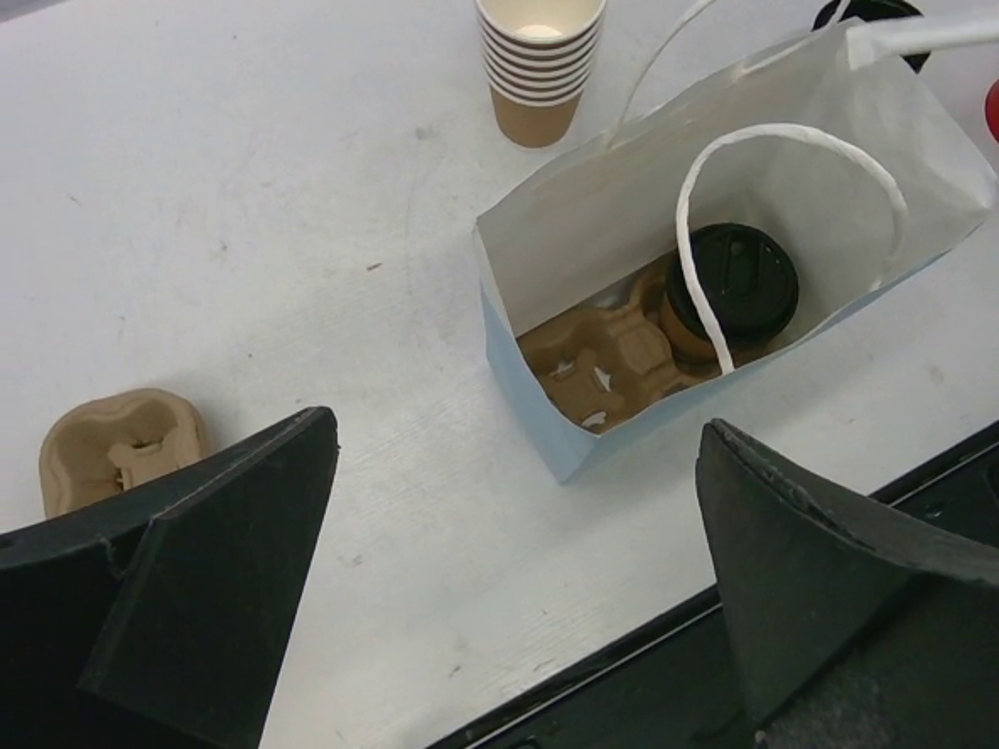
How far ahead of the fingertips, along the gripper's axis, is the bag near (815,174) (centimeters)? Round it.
25 centimeters ahead.

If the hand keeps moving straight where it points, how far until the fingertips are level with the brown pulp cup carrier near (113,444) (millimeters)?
Around 163 millimeters to go.

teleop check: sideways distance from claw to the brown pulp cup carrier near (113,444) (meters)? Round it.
I'd say 0.30 meters to the left.

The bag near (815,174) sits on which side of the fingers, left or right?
The bag near (815,174)? right.

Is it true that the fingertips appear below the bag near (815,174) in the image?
Yes.

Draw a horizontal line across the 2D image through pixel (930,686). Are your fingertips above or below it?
The fingertips appear above pixel (930,686) in the 2D image.

